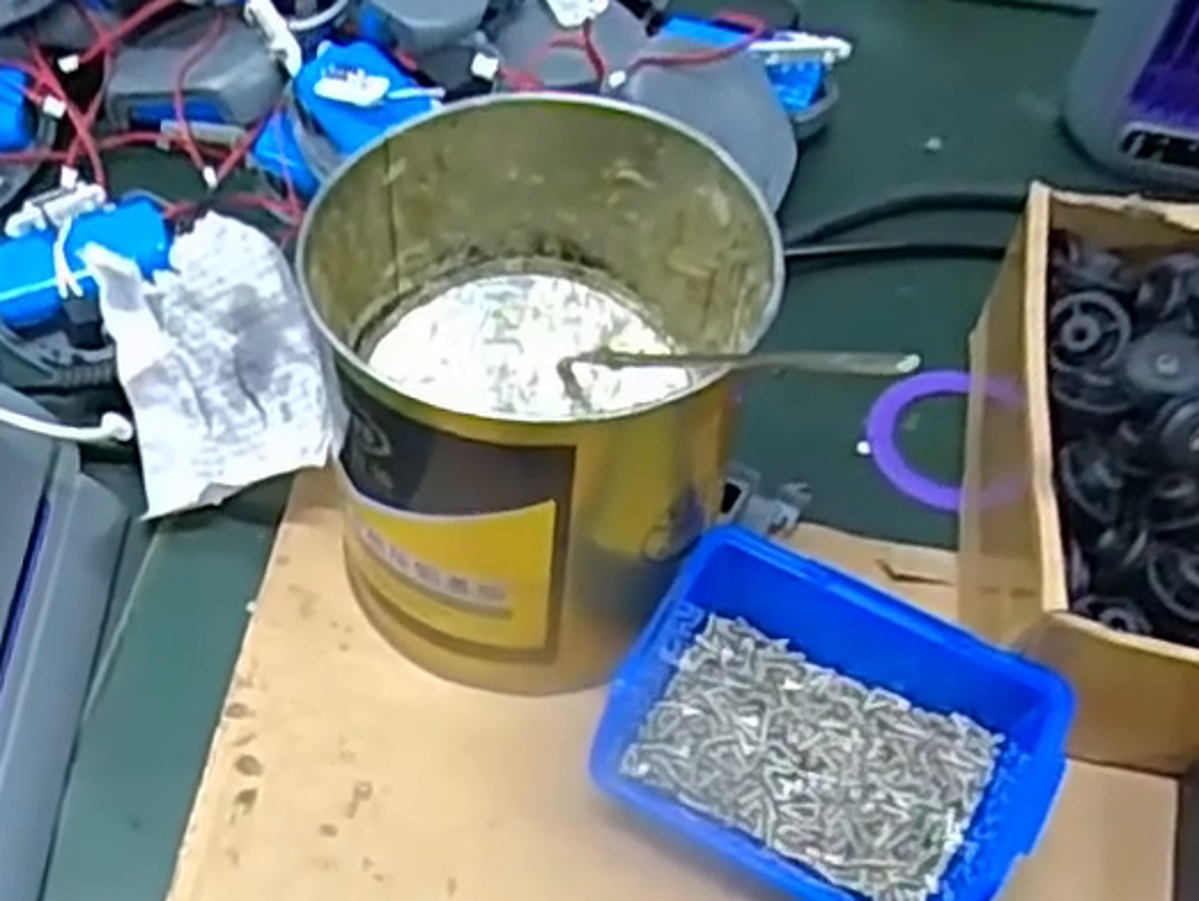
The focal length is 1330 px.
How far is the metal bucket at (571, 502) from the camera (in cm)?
39.2
